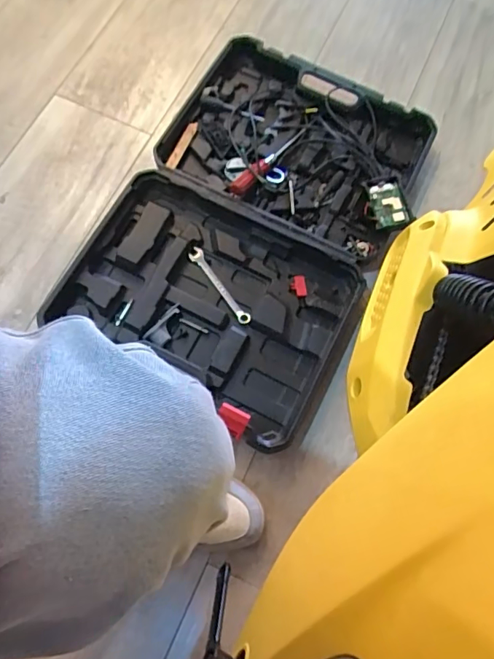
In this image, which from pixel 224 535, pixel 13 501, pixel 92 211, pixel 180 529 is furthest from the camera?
pixel 92 211

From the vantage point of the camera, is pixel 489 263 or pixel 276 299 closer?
pixel 489 263

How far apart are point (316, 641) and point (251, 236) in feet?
2.01

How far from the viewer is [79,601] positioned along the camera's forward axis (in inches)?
8.03

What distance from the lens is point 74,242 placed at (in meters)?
0.84

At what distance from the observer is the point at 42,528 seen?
19.2cm

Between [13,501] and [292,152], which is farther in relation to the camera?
[292,152]

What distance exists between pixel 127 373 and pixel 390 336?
35.3 centimetres

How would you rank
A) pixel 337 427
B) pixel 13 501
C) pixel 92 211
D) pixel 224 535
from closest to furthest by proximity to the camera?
1. pixel 13 501
2. pixel 224 535
3. pixel 337 427
4. pixel 92 211

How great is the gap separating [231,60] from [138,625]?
935mm

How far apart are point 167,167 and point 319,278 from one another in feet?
1.05

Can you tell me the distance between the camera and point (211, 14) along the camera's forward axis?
3.335ft

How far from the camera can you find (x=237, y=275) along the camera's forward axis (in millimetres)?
827

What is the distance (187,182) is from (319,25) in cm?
48.9

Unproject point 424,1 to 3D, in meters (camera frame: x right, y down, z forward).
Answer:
(0.376, -0.695, 1.062)

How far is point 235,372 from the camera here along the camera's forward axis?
0.76 metres

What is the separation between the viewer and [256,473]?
73.2 centimetres

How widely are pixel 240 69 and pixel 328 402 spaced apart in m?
0.64

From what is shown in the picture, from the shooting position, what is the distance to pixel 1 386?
21.4cm

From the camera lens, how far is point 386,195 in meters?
0.83

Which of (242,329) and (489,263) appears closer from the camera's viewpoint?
(489,263)

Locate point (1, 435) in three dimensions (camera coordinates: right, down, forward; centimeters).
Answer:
(-10.0, 4.3, 20.4)

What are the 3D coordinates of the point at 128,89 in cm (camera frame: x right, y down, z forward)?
(-22.7, -46.0, 95.9)
